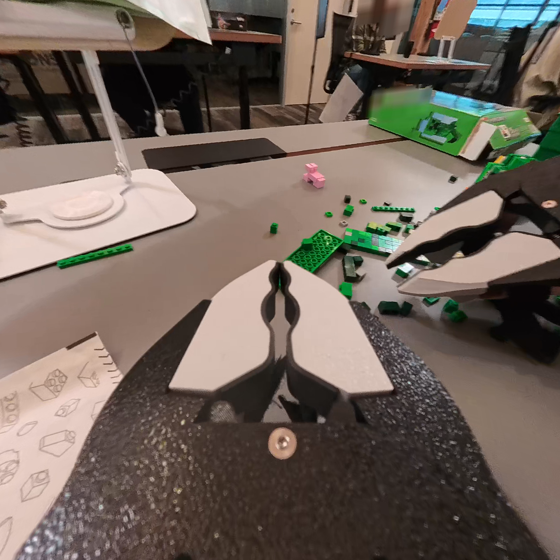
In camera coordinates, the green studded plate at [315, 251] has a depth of 25 centimeters.
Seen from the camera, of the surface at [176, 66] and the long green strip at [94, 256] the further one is the surface at [176, 66].
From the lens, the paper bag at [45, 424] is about 14 centimeters away.
